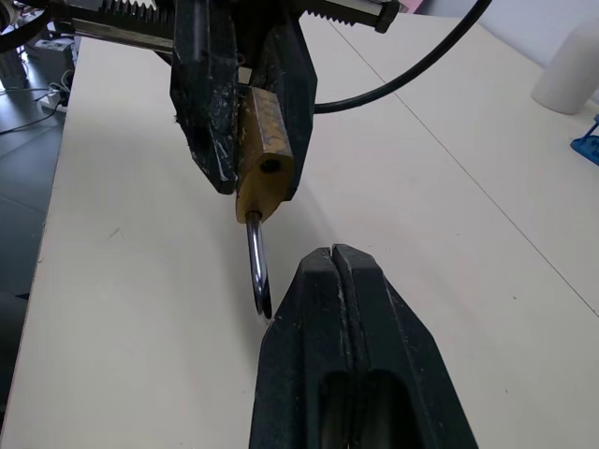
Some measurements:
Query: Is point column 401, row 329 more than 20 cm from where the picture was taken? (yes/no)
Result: No
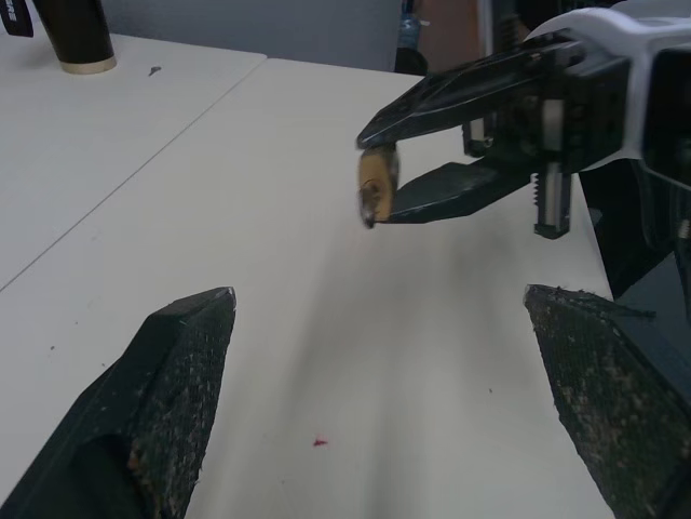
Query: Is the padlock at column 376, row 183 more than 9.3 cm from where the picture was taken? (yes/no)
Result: Yes
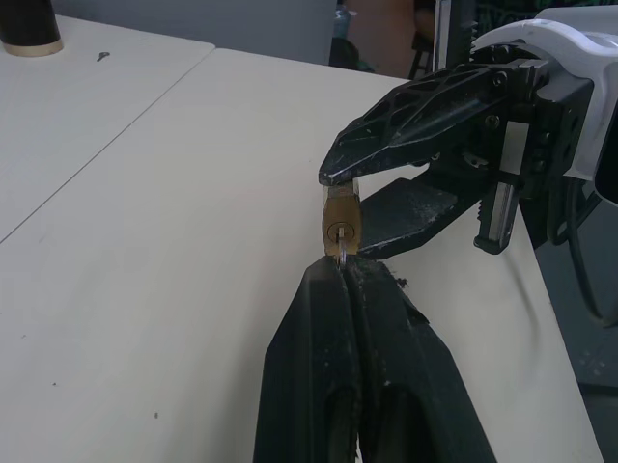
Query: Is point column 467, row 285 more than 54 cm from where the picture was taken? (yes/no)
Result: No
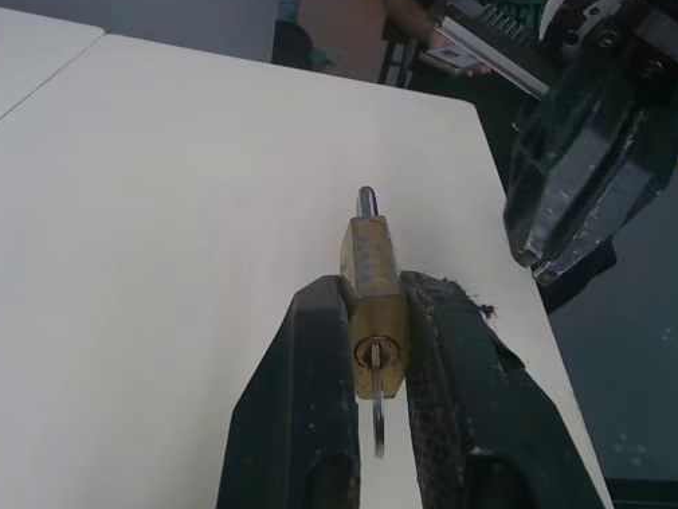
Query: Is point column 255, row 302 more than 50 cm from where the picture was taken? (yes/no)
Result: No
